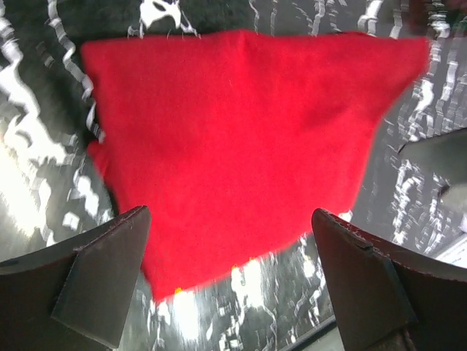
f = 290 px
fingertip distance (the cloth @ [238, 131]) - 10.2cm
